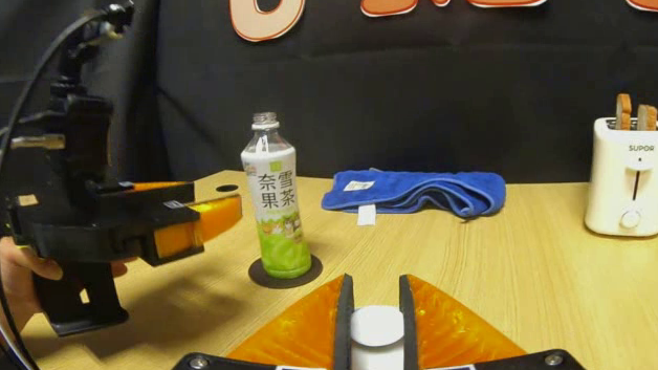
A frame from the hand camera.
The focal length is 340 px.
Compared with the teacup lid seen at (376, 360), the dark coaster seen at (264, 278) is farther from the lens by 32.1 cm.
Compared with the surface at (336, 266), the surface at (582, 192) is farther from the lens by 6.8 cm.
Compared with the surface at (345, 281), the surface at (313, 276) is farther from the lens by 27.2 cm.
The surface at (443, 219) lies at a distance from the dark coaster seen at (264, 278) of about 30.6 cm.
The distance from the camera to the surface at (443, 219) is 53.9 cm.
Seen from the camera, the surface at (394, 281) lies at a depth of 38.8 cm.
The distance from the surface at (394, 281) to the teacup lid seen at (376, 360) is 30.0 cm.
